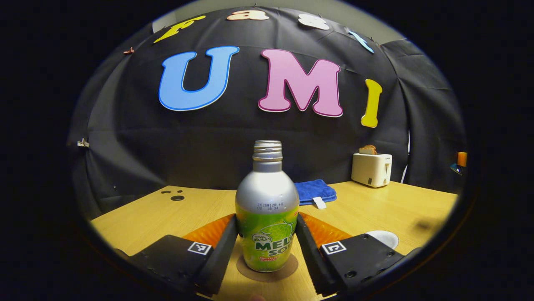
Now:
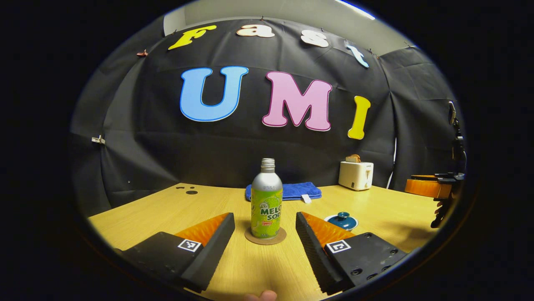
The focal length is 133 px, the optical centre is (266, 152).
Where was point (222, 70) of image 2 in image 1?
[207, 52]
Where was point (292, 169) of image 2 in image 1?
[298, 165]
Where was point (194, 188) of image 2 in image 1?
[181, 192]
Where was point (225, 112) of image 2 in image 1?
[211, 97]
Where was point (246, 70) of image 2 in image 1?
[236, 49]
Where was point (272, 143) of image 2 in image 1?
[272, 133]
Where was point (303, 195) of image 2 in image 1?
[315, 198]
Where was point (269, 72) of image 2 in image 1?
[265, 50]
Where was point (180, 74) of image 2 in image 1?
[161, 62]
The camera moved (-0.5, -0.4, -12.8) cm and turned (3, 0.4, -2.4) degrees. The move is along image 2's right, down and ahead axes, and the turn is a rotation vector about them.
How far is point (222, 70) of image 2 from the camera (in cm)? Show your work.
Same point in image 1: (207, 52)
Lens distortion: too large to triangulate
Depth by eye ≈ 50.1 cm
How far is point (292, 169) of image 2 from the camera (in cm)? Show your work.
Same point in image 1: (298, 165)
Lens distortion: small
Without the rotation = (298, 165) rotated by (-3, -0.4, 2.4) degrees = (297, 173)
Shift in x = 297 - 292 = 5 px, too small to triangulate
Depth by eye ≈ 64.0 cm
